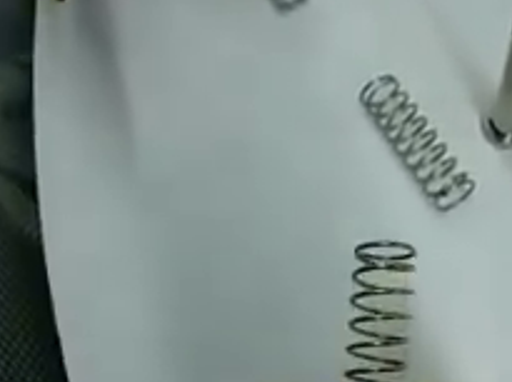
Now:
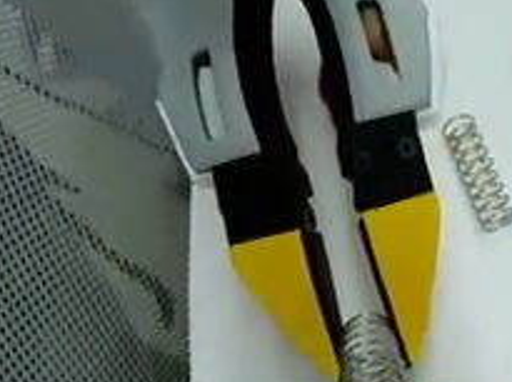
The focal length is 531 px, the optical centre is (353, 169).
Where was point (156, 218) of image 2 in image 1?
[8, 99]
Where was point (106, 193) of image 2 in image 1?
out of view
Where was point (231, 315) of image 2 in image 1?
[64, 137]
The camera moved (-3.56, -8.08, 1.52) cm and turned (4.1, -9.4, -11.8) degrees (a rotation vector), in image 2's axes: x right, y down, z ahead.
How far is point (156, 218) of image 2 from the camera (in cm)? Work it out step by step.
In image 1: (8, 99)
Lens distortion: too large to triangulate
Depth ≈ 26.7 cm
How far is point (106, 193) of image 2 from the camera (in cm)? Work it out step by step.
In image 1: out of view, so can't triangulate
Depth ≈ 23.8 cm
